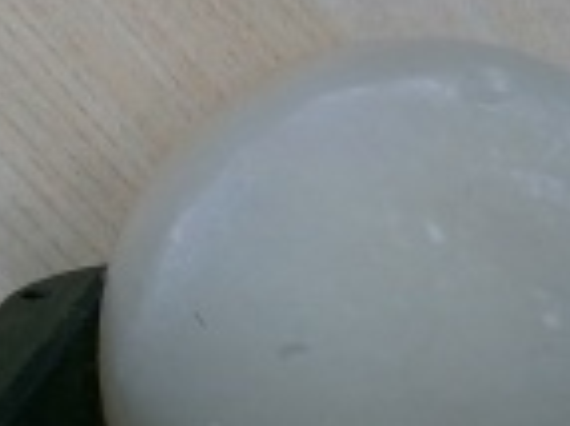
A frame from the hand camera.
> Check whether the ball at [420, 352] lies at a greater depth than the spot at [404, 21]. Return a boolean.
False
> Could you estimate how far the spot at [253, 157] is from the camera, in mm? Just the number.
77
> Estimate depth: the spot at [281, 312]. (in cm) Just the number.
7.6
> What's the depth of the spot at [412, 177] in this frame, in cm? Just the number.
7.5
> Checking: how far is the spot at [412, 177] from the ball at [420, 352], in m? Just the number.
0.015
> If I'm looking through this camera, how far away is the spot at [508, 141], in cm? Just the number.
7.5
